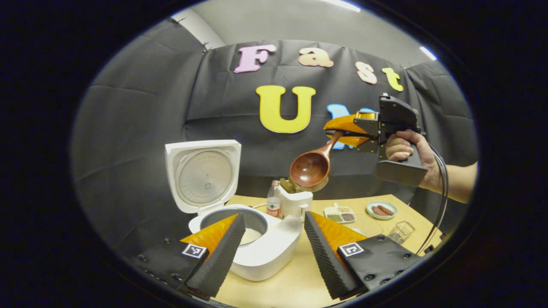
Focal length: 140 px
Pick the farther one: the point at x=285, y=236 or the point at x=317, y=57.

point at x=317, y=57

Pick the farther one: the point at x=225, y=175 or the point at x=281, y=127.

point at x=281, y=127

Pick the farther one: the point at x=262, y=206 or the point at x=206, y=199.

point at x=262, y=206

